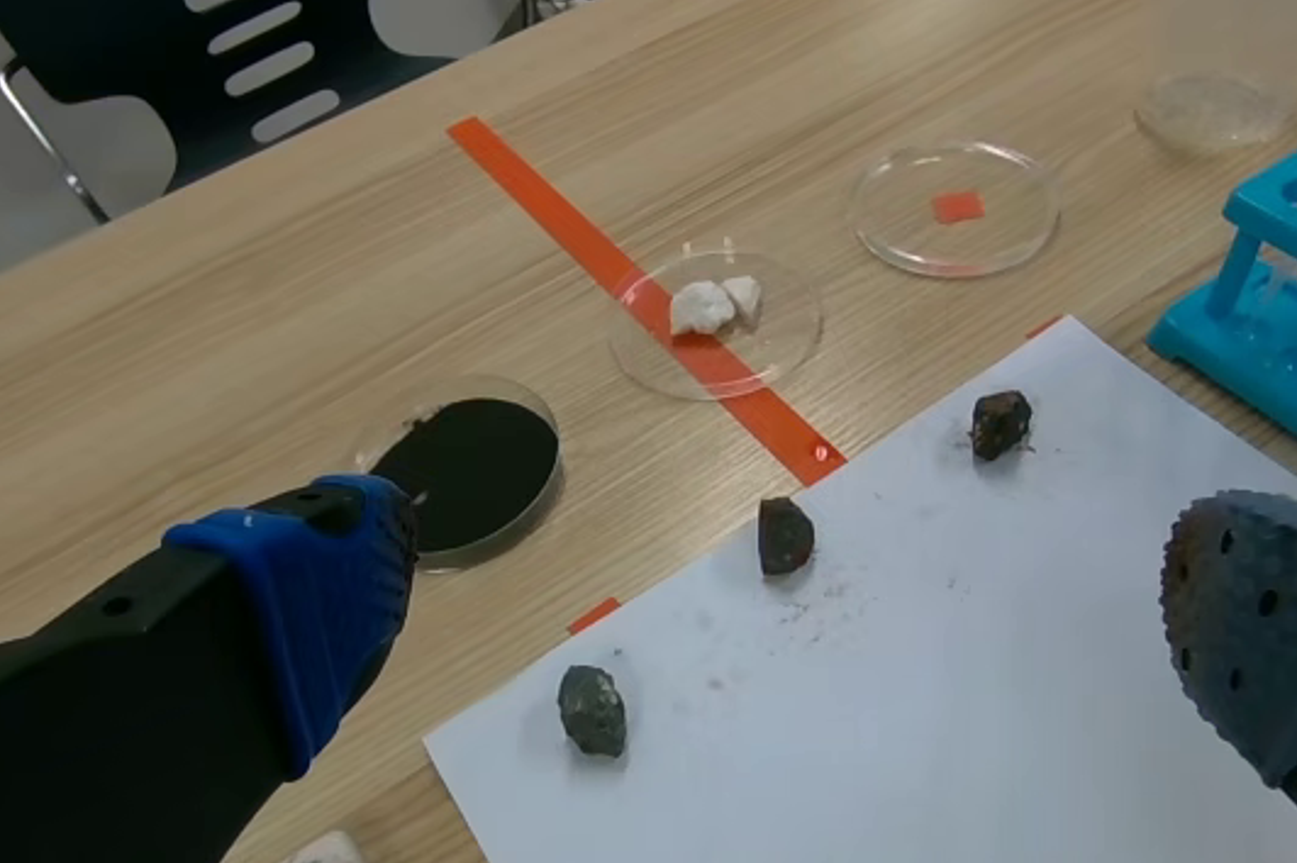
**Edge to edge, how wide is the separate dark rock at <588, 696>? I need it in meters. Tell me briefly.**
The estimated width of the separate dark rock at <588, 696> is 0.019 m.

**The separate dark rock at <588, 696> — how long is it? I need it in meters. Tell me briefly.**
End to end, the separate dark rock at <588, 696> spans about 0.027 m.

